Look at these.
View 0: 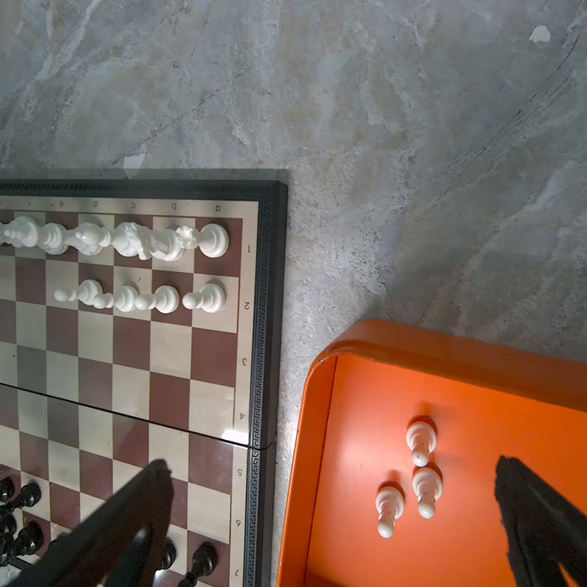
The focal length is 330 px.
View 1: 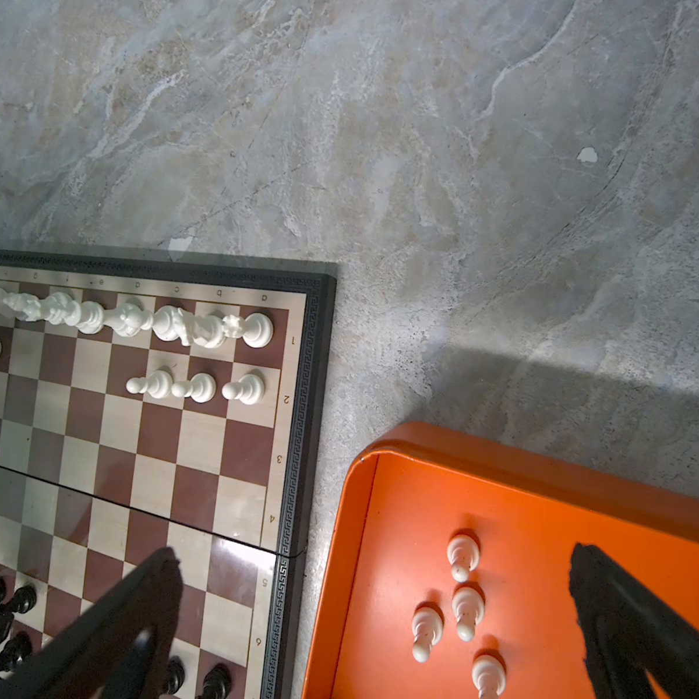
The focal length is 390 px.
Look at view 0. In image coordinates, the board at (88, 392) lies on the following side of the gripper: left.
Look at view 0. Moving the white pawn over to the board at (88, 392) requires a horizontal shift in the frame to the left.
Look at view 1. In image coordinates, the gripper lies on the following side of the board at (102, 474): right.
